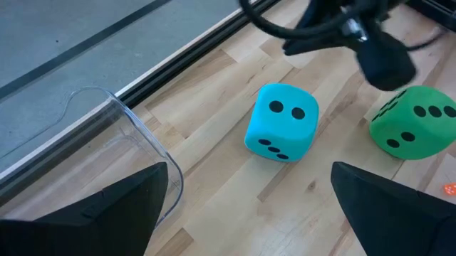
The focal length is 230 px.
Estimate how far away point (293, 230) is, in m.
0.304
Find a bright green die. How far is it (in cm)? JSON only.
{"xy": [412, 128], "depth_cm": 30.0}
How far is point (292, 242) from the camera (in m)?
0.298
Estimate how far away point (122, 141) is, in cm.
33.7
